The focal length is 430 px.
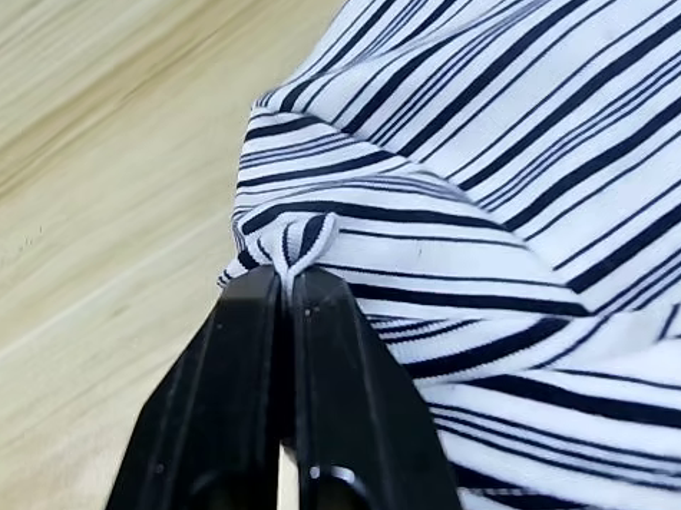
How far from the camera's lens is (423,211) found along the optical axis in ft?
0.407

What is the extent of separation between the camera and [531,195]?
12.1cm

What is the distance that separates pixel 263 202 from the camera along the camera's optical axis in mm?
141

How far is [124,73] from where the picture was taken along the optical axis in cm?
21.3

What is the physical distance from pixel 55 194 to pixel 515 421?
0.210 metres

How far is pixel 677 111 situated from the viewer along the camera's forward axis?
120mm

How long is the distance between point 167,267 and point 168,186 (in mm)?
37

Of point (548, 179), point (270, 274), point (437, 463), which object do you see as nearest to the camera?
point (437, 463)

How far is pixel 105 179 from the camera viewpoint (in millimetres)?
190

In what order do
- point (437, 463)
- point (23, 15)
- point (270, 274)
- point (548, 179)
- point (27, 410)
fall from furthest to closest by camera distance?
point (23, 15) > point (27, 410) > point (548, 179) > point (270, 274) > point (437, 463)

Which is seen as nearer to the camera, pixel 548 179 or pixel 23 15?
pixel 548 179

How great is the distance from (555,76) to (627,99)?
0.063 feet

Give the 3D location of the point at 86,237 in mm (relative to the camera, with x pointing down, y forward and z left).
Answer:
(-8, 181, 111)

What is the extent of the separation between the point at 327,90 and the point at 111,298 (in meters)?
0.116

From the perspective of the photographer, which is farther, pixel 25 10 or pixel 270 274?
pixel 25 10

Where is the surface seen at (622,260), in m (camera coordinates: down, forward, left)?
(0.001, 0.110, -0.067)

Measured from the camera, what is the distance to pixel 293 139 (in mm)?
153

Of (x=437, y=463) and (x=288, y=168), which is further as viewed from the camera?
(x=288, y=168)

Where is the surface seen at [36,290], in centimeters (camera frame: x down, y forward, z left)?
(1.5, 17.8, 13.2)

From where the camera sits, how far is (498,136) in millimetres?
131

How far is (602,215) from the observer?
0.115 m

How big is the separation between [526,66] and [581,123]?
0.025 meters

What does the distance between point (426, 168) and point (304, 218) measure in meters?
0.040
